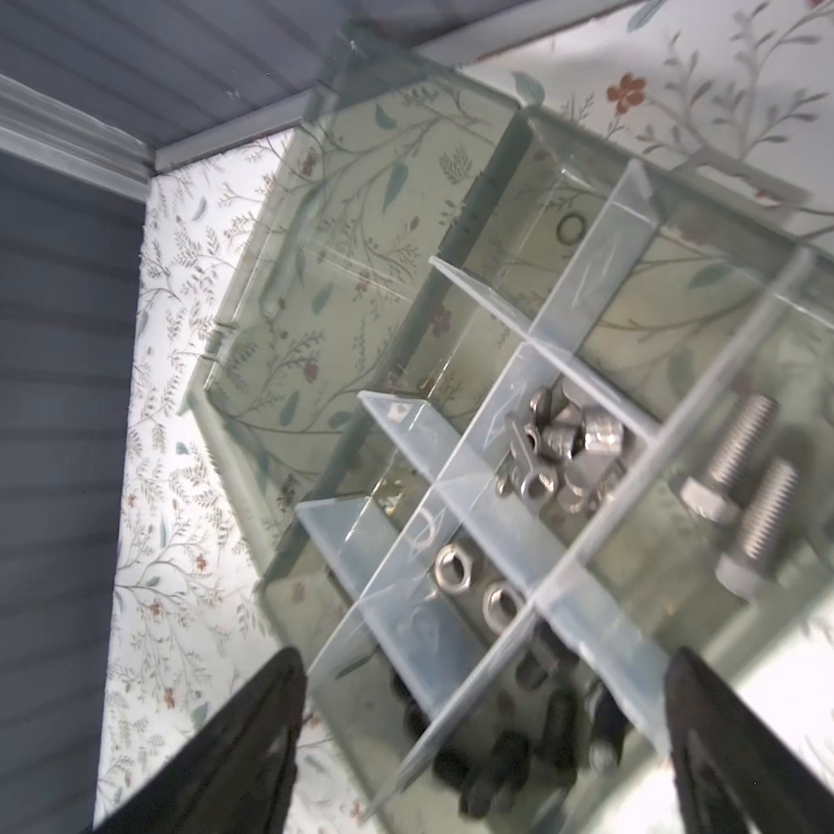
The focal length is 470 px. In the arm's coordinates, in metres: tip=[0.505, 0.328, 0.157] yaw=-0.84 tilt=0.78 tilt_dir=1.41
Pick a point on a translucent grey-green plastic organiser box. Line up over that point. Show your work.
Translucent grey-green plastic organiser box: at (461, 282)
Spot straight below the gripper: (644, 555)
Offset right in the picture ≈ -0.059 m
Offset up in the picture ≈ 0.113 m
Picture right, in the arm's axes = (cos(yaw), sin(yaw)) = (cos(-0.84), sin(-0.84)) = (0.667, -0.745)
Picture up, in the arm's axes = (-sin(yaw), cos(yaw)) = (0.745, 0.667)
Move = offset right × picture right + offset up × picture up = -0.059 × (0.667, -0.745) + 0.113 × (0.745, 0.667) = (0.045, 0.119) m
New position = tip + move = (0.505, 0.328) + (0.045, 0.119) = (0.550, 0.447) m
Length of the move = √(0.045² + 0.119²) = 0.127 m
Lined up to begin with (within 0.02 m)? 0.127 ≥ 0.02, so no
